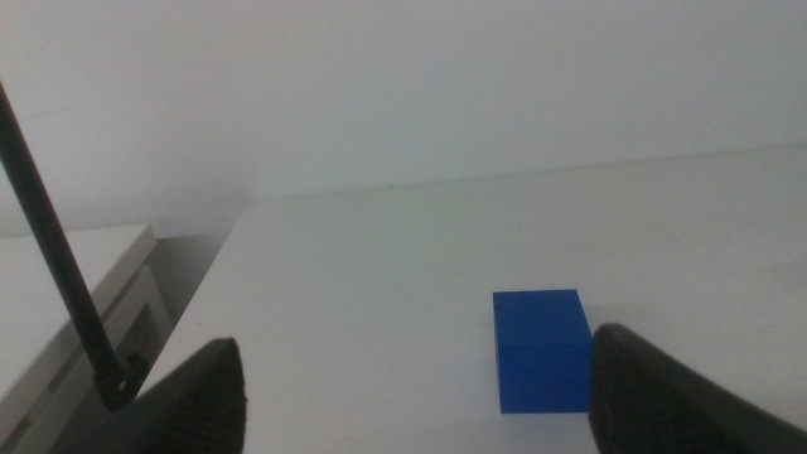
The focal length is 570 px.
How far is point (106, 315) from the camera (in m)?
0.56
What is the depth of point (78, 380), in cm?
49.0
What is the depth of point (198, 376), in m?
0.10
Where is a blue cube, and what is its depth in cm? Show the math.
Pixel: (542, 349)
Endpoints: (541, 290), (545, 412)
Apparent span = sqrt((545 - 541)**2 + (412 - 290)**2) = 122 px
True span ~ 7.0 cm
Distance from the camera = focal length * true span / apparent span = 570 * 7.0 / 122 = 32.7 cm
